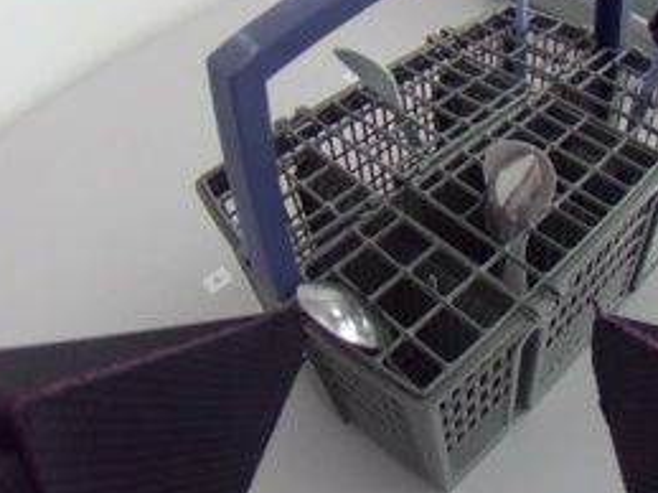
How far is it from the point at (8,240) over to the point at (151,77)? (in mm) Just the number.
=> 228
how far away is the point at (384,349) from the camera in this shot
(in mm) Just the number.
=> 181
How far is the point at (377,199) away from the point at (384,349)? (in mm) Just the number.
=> 66
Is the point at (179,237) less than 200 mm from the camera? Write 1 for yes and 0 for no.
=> 0
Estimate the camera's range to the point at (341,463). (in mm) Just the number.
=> 281
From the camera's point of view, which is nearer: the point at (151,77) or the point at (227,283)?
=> point at (227,283)
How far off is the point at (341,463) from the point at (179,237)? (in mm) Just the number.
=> 204
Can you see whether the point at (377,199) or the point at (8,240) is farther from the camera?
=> point at (8,240)
